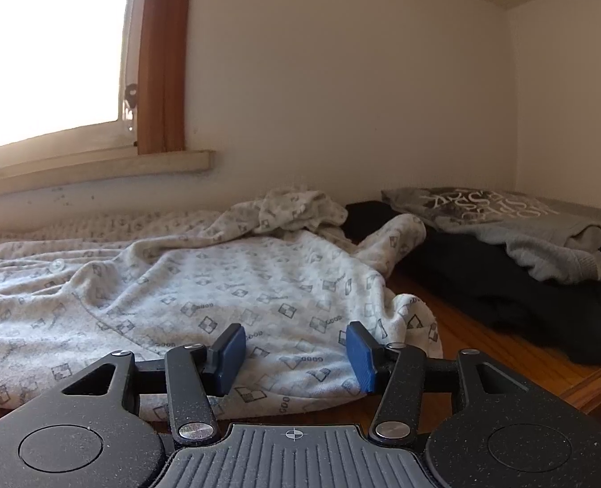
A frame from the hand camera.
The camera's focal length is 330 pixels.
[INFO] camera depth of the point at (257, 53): 426 millimeters
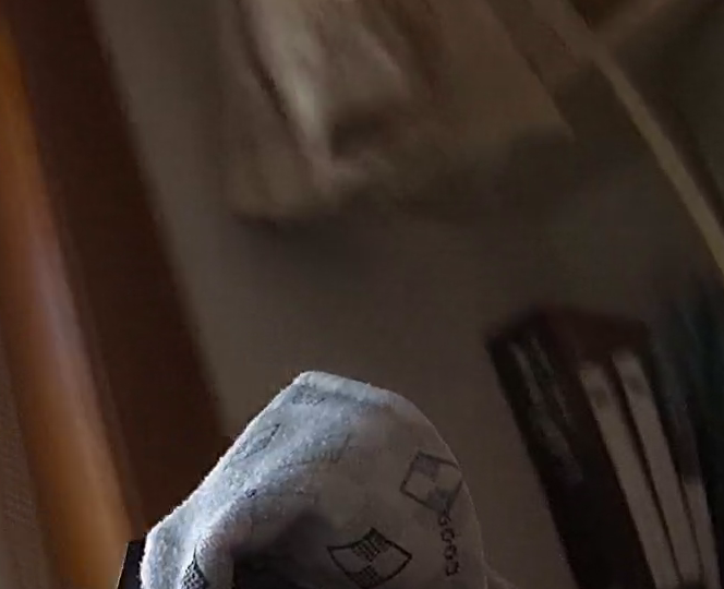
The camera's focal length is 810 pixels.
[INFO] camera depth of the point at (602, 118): 778 millimeters
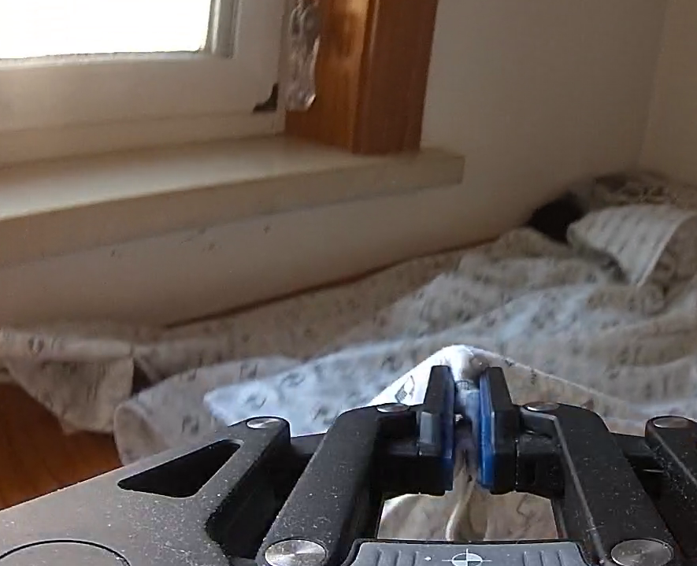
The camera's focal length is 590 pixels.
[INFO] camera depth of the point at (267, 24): 498 millimeters
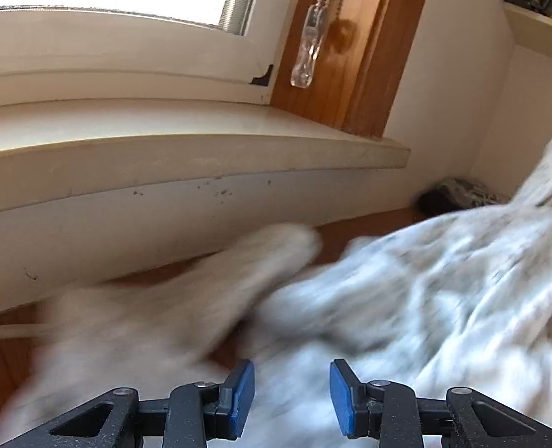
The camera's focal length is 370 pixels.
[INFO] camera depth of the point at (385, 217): 524 millimeters
